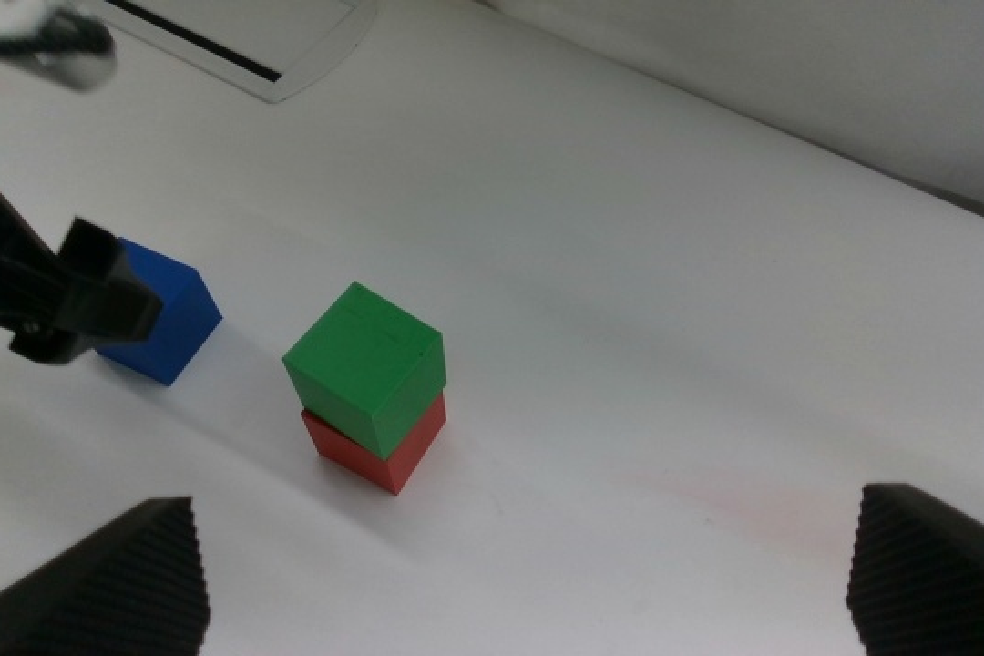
In image terms, which way, right or left, should the gripper shift to go from the blue cube @ (x=159, y=356) over to the green cube @ (x=365, y=361)?
Answer:
right
For a person facing the camera, which one is on their right, the green cube @ (x=365, y=361) or the blue cube @ (x=159, y=356)?
Answer:
the blue cube
